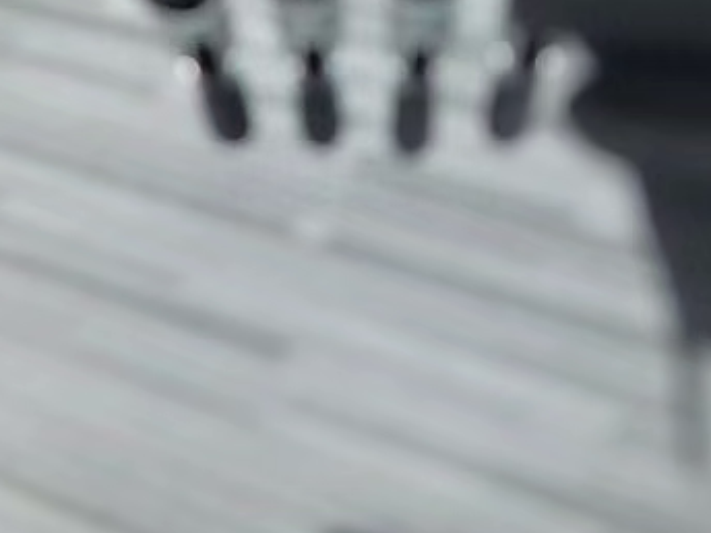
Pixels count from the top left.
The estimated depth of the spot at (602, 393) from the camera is 49.0 centimeters.
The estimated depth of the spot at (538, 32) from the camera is 8.2 centimeters.
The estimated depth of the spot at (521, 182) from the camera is 58.2 centimeters.
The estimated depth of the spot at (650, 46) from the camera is 8.0 centimeters.
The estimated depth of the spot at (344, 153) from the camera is 61.8 centimeters.
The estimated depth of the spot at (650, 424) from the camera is 47.5 centimeters.
